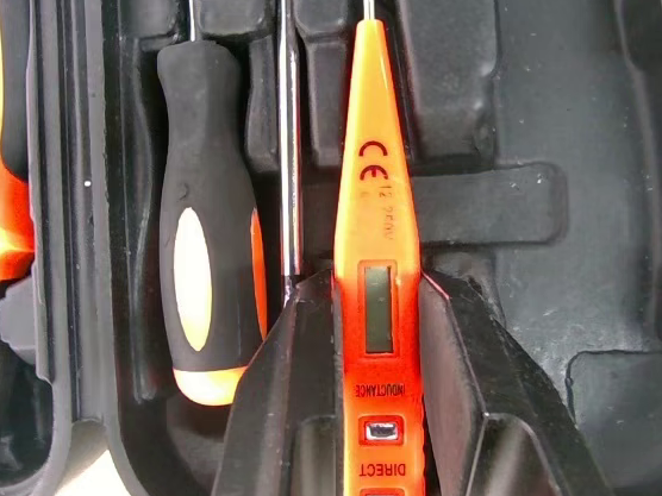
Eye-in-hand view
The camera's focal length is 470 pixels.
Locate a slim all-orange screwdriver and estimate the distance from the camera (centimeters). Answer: (368,271), 9.1 centimetres
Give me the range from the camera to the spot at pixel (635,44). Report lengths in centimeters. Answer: 10.3 centimetres
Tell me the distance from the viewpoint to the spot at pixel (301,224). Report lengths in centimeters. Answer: 11.1 centimetres
